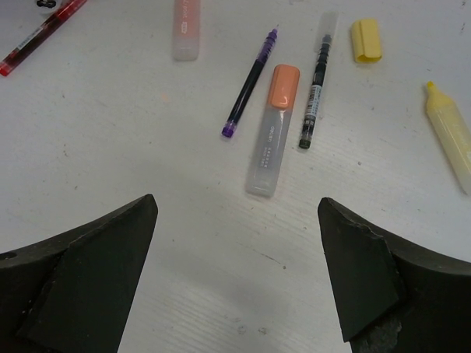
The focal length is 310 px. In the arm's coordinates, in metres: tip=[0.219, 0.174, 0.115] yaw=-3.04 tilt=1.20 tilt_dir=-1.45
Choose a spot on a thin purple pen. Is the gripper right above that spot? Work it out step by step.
Thin purple pen: pixel (236, 113)
Where the gripper would land: (245, 229)
Error right in the picture ≈ -0.009 m
Error up in the picture ≈ 0.097 m
Picture right, in the arm's axes = (cos(yaw), sin(yaw)) = (cos(-3.04), sin(-3.04)) = (-0.995, -0.101)
Picture up, in the arm's axes = (-sin(yaw), cos(yaw)) = (0.101, -0.995)
Move = error right × picture right + error up × picture up = -0.009 × (-0.995, -0.101) + 0.097 × (0.101, -0.995) = (0.019, -0.096) m
New position = tip + move = (0.219, 0.174) + (0.019, -0.096) = (0.238, 0.078) m
Length of the move = √(0.019² + (-0.096)²) = 0.098 m
Lined up (within 0.02 m)? 0.098 ≥ 0.02, so no
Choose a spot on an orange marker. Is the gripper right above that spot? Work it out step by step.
Orange marker: pixel (185, 41)
Where the gripper would land: (245, 229)
Error right in the picture ≈ -0.057 m
Error up in the picture ≈ 0.169 m
Picture right, in the arm's axes = (cos(yaw), sin(yaw)) = (cos(-3.04), sin(-3.04)) = (-0.995, -0.101)
Picture up, in the arm's axes = (-sin(yaw), cos(yaw)) = (0.101, -0.995)
Move = error right × picture right + error up × picture up = -0.057 × (-0.995, -0.101) + 0.169 × (0.101, -0.995) = (0.074, -0.162) m
New position = tip + move = (0.219, 0.174) + (0.074, -0.162) = (0.293, 0.012) m
Length of the move = √(0.074² + (-0.162)²) = 0.178 m
Lined up (within 0.02 m)? 0.178 ≥ 0.02, so no
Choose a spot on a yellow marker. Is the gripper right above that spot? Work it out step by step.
Yellow marker: pixel (465, 159)
Where the gripper would land: (245, 229)
Error right in the picture ≈ 0.179 m
Error up in the picture ≈ 0.057 m
Picture right, in the arm's axes = (cos(yaw), sin(yaw)) = (cos(-3.04), sin(-3.04)) = (-0.995, -0.101)
Picture up, in the arm's axes = (-sin(yaw), cos(yaw)) = (0.101, -0.995)
Move = error right × picture right + error up × picture up = 0.179 × (-0.995, -0.101) + 0.057 × (0.101, -0.995) = (-0.172, -0.075) m
New position = tip + move = (0.219, 0.174) + (-0.172, -0.075) = (0.047, 0.099) m
Length of the move = √((-0.172)² + (-0.075)²) = 0.188 m
Lined up (within 0.02 m)? 0.188 ≥ 0.02, so no
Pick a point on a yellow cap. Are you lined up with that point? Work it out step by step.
Yellow cap: pixel (367, 50)
Where the gripper would land: (245, 229)
Error right in the picture ≈ 0.107 m
Error up in the picture ≈ 0.156 m
Picture right, in the arm's axes = (cos(yaw), sin(yaw)) = (cos(-3.04), sin(-3.04)) = (-0.995, -0.101)
Picture up, in the arm's axes = (-sin(yaw), cos(yaw)) = (0.101, -0.995)
Move = error right × picture right + error up × picture up = 0.107 × (-0.995, -0.101) + 0.156 × (0.101, -0.995) = (-0.091, -0.166) m
New position = tip + move = (0.219, 0.174) + (-0.091, -0.166) = (0.128, 0.008) m
Length of the move = √((-0.091)² + (-0.166)²) = 0.189 m
Lined up (within 0.02 m)? 0.189 ≥ 0.02, so no
